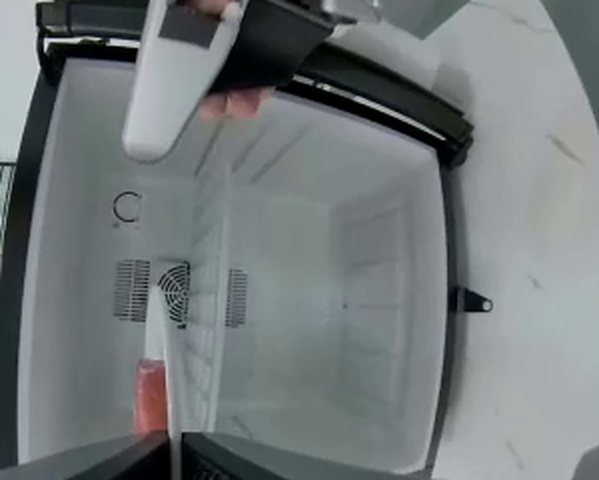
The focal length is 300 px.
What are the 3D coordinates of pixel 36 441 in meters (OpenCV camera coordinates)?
(-0.188, 0.153, 0.136)

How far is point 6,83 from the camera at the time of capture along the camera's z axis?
1.915 m

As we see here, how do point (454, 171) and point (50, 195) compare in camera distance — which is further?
point (454, 171)

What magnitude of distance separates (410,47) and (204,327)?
392 millimetres

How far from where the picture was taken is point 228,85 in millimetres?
140

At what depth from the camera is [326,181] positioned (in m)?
0.466

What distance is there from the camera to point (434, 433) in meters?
0.335

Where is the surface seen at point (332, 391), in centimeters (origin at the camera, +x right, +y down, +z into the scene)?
(6.7, 24.6, 48.4)

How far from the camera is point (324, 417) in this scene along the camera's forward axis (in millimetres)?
427

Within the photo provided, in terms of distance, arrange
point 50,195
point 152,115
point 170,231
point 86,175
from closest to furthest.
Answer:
point 152,115
point 50,195
point 86,175
point 170,231

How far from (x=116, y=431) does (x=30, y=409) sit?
17.8 cm

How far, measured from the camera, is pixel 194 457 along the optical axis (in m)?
0.080

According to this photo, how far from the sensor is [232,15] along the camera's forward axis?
98 mm

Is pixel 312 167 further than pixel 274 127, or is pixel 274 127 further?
pixel 312 167

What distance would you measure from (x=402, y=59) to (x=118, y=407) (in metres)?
0.554

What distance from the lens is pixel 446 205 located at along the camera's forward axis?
405 millimetres

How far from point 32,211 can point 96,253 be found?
21.3 cm

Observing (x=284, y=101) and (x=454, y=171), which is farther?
(x=454, y=171)

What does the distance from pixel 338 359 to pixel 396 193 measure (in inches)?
10.63

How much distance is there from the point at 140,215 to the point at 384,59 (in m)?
0.360

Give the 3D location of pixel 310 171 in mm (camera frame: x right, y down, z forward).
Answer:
(17, -95, 437)

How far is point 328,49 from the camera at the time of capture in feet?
0.939

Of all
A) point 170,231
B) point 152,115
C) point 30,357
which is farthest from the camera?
point 170,231
